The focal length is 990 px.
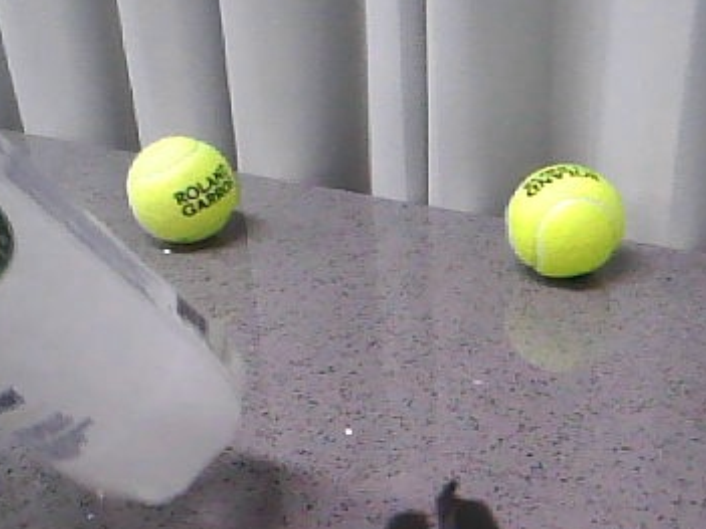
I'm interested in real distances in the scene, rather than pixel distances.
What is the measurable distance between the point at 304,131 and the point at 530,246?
0.237m

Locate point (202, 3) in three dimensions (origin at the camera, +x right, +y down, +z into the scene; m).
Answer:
(-0.108, -0.188, 0.736)

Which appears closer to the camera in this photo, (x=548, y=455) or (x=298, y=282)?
(x=548, y=455)

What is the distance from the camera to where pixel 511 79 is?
641 mm

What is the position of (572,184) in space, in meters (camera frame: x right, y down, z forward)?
(0.126, -0.046, 0.566)

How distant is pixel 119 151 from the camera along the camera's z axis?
32.47 inches

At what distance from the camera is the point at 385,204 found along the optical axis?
0.712 m

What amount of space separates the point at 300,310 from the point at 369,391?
0.321 feet

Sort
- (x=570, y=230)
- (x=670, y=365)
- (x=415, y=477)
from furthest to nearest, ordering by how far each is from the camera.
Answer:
(x=570, y=230), (x=670, y=365), (x=415, y=477)

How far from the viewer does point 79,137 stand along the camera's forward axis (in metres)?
0.867

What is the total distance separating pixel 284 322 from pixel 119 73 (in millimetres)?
357

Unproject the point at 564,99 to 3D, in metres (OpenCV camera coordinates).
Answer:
(0.138, -0.108, 0.647)

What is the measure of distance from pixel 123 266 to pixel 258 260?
28.9 cm

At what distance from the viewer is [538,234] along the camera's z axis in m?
0.563

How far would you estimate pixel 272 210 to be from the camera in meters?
0.708

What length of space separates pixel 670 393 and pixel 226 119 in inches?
16.93

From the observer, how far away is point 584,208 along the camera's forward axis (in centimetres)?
55.8

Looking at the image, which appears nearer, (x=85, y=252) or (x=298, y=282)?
(x=85, y=252)

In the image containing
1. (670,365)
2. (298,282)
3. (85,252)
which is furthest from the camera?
(298,282)

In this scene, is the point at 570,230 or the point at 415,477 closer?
the point at 415,477

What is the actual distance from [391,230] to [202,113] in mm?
202

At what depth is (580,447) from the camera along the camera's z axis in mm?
437

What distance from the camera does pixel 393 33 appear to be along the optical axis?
25.98 inches
